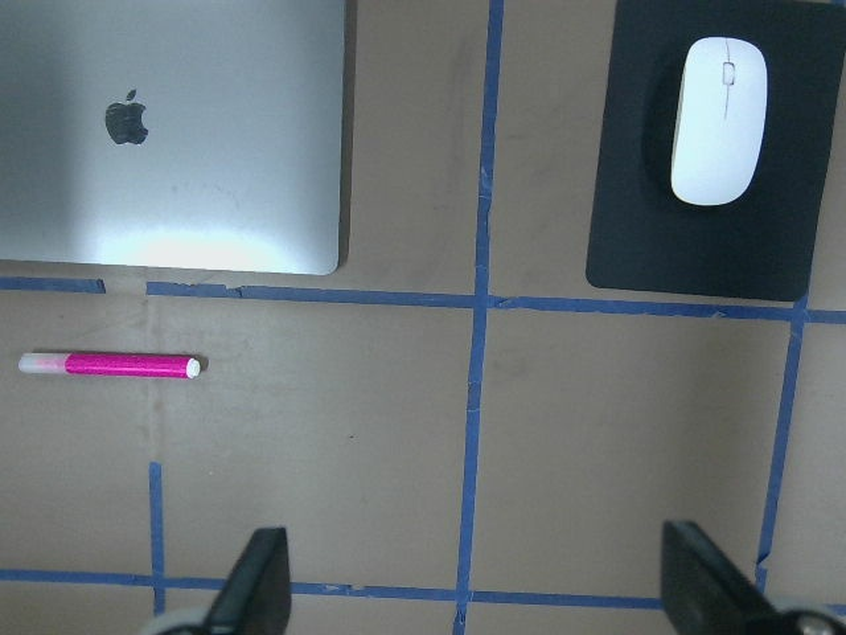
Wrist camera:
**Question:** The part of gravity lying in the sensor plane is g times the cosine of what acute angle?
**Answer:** 81°

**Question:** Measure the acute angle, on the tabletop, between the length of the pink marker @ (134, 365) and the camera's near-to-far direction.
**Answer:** 86°

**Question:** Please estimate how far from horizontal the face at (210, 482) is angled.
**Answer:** 0°

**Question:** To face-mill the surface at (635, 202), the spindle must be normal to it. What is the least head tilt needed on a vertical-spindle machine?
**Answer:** 1°

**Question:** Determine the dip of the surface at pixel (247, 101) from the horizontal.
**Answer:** 0°

